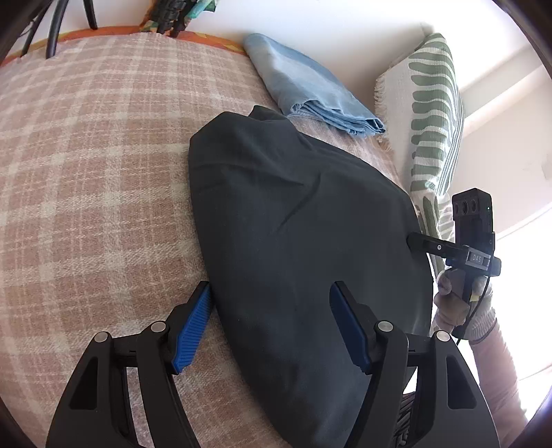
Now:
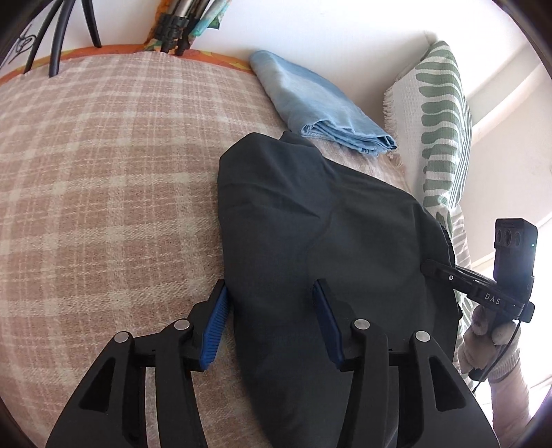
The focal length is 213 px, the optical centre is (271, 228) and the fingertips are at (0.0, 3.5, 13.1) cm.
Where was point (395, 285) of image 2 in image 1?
[377, 257]
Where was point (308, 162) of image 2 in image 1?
[284, 138]
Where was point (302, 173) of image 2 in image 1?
[278, 148]
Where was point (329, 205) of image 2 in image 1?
[306, 180]
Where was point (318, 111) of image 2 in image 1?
[308, 91]
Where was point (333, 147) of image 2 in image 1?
[321, 127]
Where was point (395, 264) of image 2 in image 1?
[378, 236]
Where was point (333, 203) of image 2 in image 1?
[310, 177]
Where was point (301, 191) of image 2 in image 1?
[276, 165]
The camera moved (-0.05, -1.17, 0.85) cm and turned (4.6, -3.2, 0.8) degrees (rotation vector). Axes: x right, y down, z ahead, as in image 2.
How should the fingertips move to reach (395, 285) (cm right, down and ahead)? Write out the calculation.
Match in image 1: (377, 257)
Lens distortion: too large to triangulate
Estimated depth ≈ 16.0 cm
Right of the camera ≈ 10.9 cm
Down from the camera ≈ 5.1 cm
Offset = (right, down, depth) - fingertips = (10.9, 5.1, 16.0) - (0.0, 3.5, 13.1) = (10.9, 1.6, 2.9) cm
Between the fingers? no
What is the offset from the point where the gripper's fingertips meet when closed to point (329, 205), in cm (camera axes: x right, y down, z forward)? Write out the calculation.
Match in image 1: (306, 180)
Lens distortion: too large to triangulate
Estimated depth ≈ 16.6 cm
Right of the camera = (x - centre x) · depth / focal length = (329 - 271) · 16.6 / 213 = 4.5 cm
Down from the camera = (y - centre y) · depth / focal length = (205 - 228) · 16.6 / 213 = -1.8 cm
Offset = (right, down, depth) - fingertips = (4.5, -1.8, 16.6) - (0.0, 3.5, 13.1) = (4.5, -5.3, 3.5) cm
Between the fingers? no
